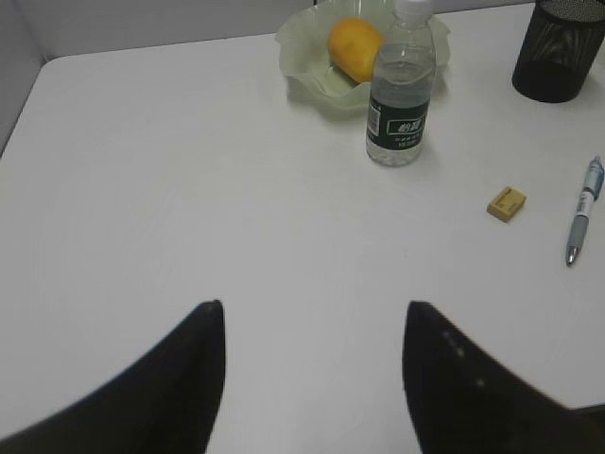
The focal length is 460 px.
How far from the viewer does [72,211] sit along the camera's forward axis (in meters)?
0.479

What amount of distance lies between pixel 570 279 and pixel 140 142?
46.2cm

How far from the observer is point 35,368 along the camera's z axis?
1.218ft

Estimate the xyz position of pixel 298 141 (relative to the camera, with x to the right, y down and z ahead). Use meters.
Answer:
(-0.005, -0.080, 0.532)

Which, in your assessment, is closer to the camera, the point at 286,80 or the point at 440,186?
the point at 440,186

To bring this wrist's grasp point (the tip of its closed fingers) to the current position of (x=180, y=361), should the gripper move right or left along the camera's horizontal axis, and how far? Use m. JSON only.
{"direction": "left", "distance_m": 0.026}

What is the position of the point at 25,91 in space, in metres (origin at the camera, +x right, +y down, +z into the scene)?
(-0.361, -0.155, 0.610)

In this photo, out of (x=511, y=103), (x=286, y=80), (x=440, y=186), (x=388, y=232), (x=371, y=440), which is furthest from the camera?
(x=286, y=80)

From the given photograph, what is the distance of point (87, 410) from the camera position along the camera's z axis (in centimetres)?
7.1

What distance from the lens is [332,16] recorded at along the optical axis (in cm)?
62.0

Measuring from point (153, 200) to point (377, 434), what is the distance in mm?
309

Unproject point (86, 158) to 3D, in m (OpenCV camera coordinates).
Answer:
(-0.245, -0.060, 0.531)

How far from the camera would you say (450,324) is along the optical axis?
10.4 centimetres

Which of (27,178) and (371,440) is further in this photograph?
(27,178)

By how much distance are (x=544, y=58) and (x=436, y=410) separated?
530 mm

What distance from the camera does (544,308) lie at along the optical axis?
0.382 meters

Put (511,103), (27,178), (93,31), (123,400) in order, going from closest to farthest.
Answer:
1. (123,400)
2. (27,178)
3. (511,103)
4. (93,31)

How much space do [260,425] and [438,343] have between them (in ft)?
0.911

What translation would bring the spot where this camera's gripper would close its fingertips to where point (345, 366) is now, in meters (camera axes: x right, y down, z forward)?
(0.030, 0.084, 0.239)

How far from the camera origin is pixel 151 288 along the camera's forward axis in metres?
0.414

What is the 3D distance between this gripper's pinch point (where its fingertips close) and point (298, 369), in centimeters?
25.4

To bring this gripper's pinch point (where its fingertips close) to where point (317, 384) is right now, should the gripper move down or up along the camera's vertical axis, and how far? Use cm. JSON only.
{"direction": "down", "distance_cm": 9.5}

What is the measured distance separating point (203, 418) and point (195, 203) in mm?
389

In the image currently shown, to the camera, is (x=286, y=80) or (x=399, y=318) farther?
(x=286, y=80)

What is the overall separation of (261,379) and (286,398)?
0.080 feet

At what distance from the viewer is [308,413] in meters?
0.338

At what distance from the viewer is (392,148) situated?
0.475 m
